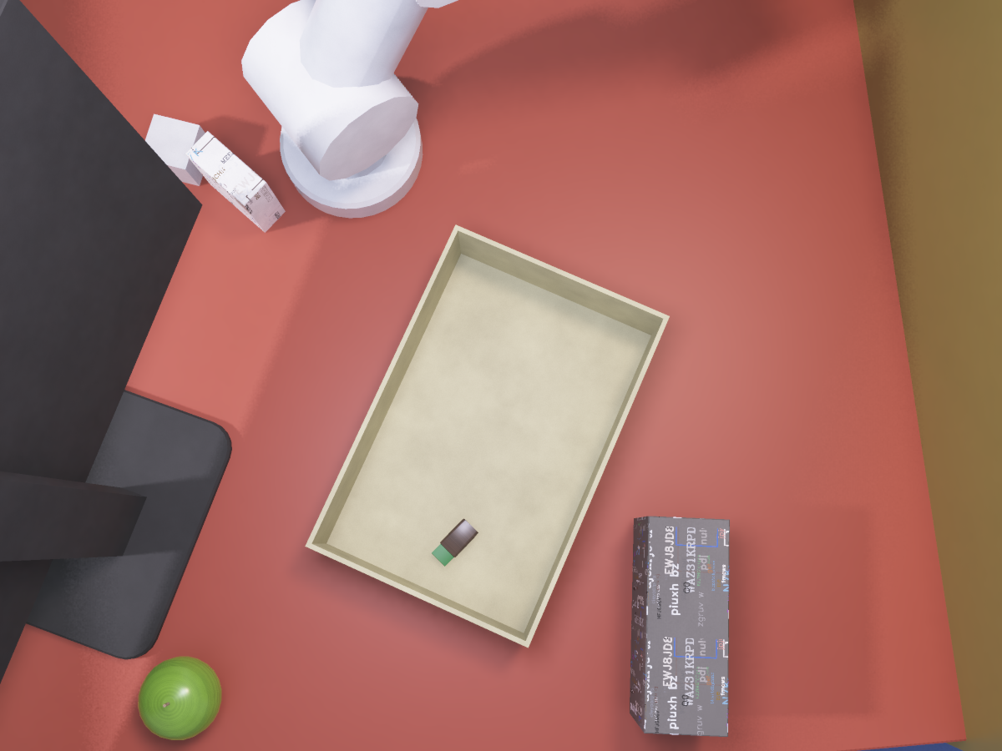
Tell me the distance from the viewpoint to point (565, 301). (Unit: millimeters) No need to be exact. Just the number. 943
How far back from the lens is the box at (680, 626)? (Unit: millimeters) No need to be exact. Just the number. 806
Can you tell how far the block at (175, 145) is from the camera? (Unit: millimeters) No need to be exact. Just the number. 924
